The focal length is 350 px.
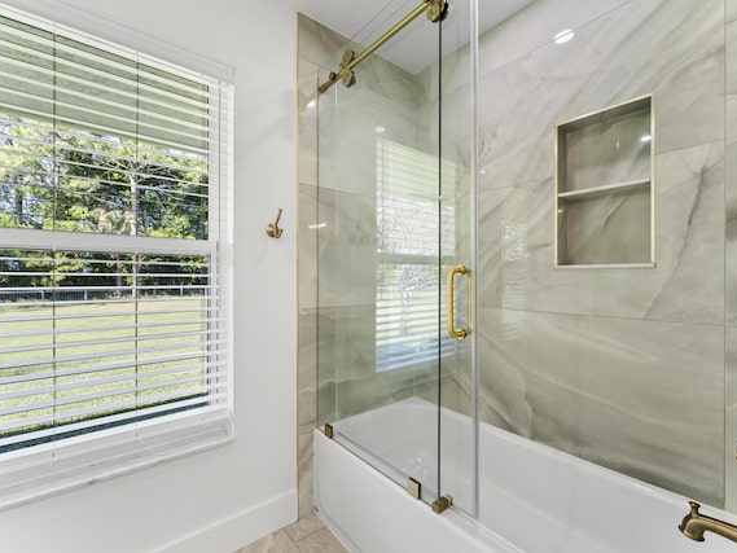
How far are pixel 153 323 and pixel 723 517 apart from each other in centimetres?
220

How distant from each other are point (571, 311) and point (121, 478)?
2.02m

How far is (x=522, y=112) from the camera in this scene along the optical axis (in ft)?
6.05

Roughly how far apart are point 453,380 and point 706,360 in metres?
0.94

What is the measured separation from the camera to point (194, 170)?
1.54 metres

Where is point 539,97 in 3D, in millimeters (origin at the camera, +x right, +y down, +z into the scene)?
(844, -885, 1773)

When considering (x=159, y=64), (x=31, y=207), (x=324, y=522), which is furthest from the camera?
(x=324, y=522)

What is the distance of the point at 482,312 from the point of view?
2.02 metres

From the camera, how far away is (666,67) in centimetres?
140

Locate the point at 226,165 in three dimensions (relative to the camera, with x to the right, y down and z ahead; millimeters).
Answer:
(-658, -513, 1620)

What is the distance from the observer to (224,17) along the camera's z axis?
158cm

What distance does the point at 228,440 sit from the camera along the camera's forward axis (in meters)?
1.58

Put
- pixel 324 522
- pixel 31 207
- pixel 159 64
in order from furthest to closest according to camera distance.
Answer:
pixel 324 522
pixel 159 64
pixel 31 207

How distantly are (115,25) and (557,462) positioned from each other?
2.55 meters

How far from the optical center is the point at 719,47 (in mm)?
1277

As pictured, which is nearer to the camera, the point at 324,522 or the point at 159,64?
the point at 159,64

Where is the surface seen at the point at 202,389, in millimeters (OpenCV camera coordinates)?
(-738, 501, 1560)

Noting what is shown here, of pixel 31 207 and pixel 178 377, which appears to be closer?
pixel 31 207

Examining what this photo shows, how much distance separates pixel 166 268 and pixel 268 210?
53cm

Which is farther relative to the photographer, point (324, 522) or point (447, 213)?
point (324, 522)

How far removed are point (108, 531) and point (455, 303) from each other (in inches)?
60.5

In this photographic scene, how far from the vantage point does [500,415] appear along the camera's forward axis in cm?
193

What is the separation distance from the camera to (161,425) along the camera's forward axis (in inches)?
57.1
